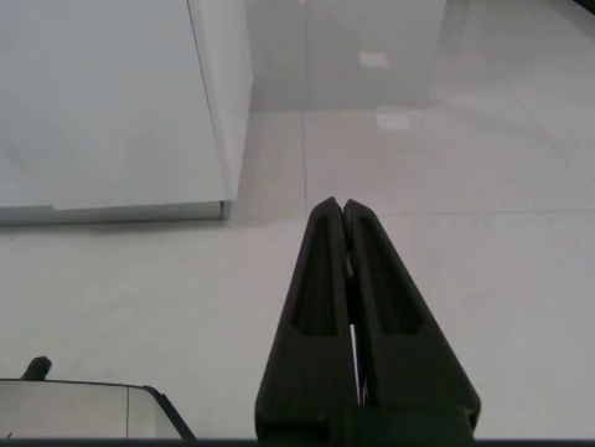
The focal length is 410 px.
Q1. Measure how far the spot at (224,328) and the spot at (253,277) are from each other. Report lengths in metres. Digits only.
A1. 0.130

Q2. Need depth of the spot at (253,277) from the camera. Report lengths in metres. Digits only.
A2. 0.902

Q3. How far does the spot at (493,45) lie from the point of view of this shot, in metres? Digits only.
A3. 1.614

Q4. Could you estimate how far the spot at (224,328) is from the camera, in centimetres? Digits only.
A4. 82.6

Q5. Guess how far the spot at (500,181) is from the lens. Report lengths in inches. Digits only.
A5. 42.7

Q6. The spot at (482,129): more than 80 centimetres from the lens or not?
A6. yes

